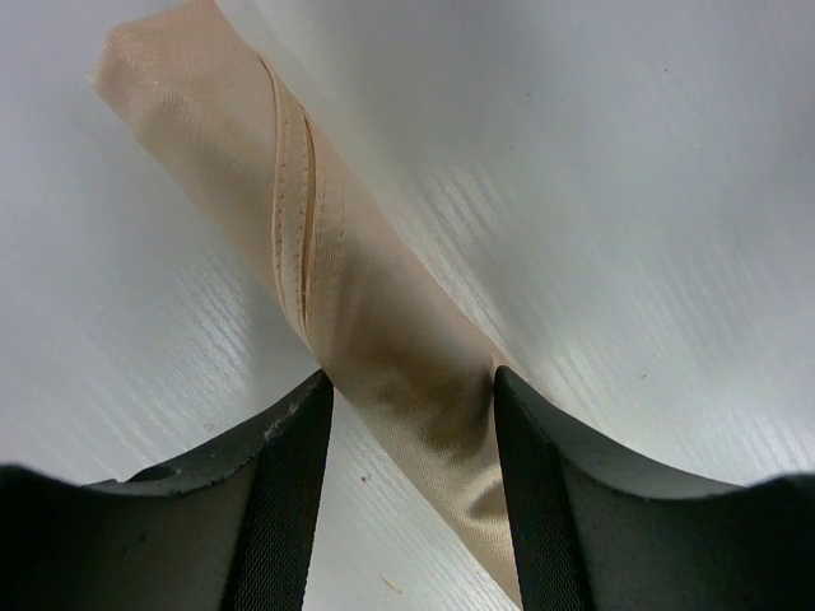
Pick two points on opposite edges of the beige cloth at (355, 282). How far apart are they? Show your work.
Actual span ≈ 3.7 cm
Edges: (297, 330), (403, 244)
Span in pixels = √((403 - 297)² + (330 - 244)²) = 136 px
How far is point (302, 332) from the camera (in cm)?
13.6
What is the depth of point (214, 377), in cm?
15.2
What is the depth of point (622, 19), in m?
0.147
